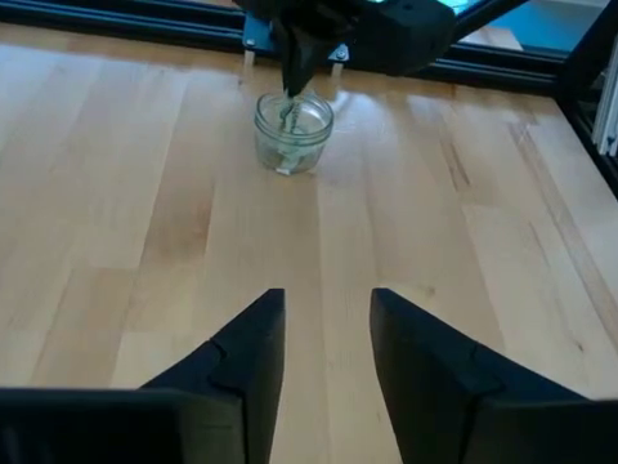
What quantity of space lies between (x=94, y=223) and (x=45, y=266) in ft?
0.162

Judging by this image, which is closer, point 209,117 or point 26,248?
point 26,248

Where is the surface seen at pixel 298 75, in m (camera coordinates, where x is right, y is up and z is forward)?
(-0.009, 0.126, 0.336)

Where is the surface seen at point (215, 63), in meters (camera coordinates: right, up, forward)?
(-0.111, 0.200, 0.488)

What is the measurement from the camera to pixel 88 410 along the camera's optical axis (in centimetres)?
3.3

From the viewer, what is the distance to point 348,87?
510 millimetres

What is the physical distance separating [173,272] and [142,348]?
62mm

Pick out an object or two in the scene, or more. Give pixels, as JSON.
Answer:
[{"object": "glass cup", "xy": [294, 129]}]

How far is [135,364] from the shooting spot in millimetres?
264

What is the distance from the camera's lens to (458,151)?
1.554ft

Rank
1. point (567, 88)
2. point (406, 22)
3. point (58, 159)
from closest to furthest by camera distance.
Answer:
point (406, 22)
point (58, 159)
point (567, 88)

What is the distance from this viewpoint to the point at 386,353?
0.091 meters

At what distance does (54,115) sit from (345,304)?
32.8cm

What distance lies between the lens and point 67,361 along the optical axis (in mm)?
256

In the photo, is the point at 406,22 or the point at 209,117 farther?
the point at 209,117

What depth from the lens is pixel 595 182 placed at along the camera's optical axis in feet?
1.596

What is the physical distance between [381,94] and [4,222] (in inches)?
16.42

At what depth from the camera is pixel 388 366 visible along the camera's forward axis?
0.297 feet
